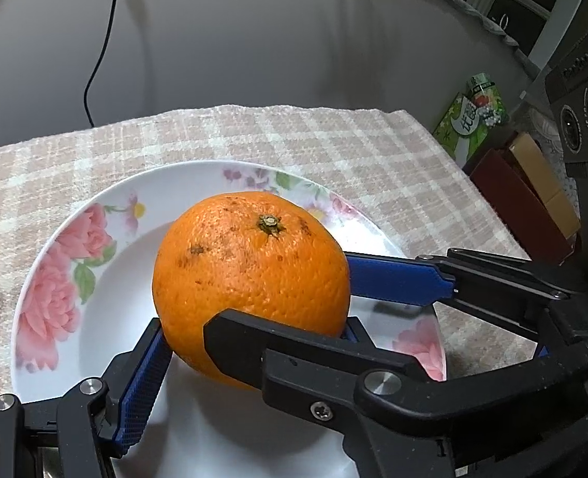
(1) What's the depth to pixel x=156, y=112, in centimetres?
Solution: 36.2
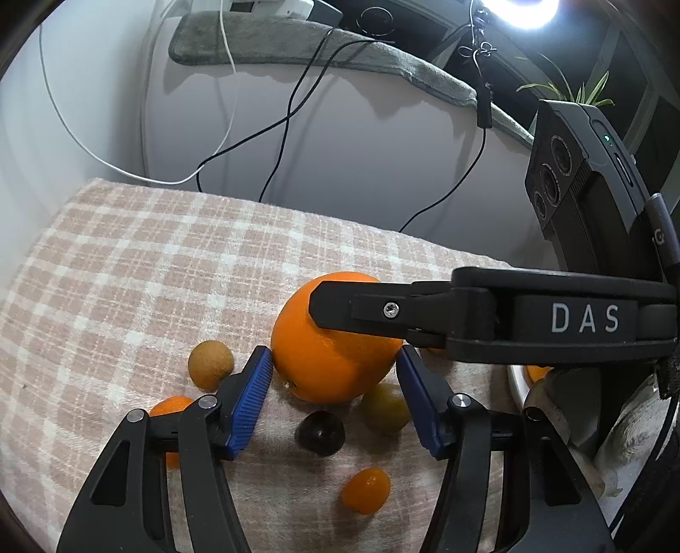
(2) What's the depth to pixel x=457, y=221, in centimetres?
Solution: 46.0
